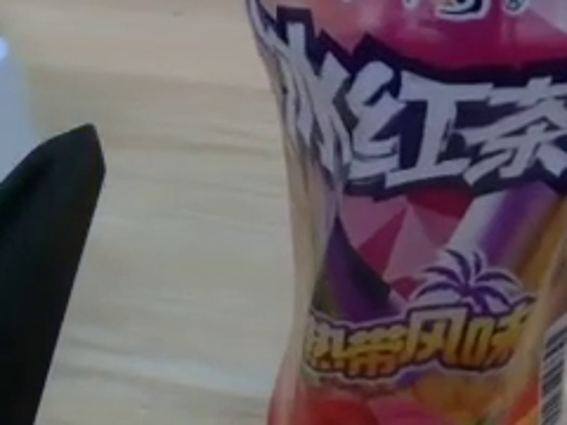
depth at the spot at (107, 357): 231mm
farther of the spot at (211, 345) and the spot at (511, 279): the spot at (211, 345)
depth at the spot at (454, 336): 116mm
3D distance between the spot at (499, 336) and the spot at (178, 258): 160mm
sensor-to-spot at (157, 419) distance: 214mm
